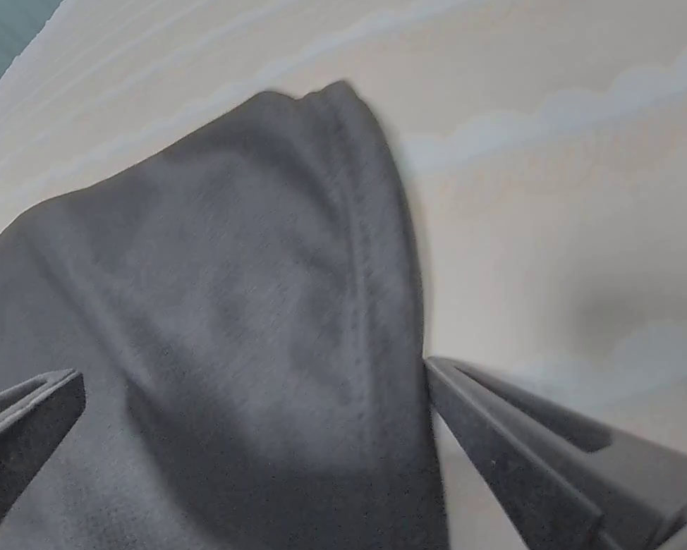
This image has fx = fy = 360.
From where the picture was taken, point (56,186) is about 20.6 centimeters away.
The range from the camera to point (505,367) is 9.3 centimeters.
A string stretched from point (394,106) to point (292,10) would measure 11.3 centimeters.
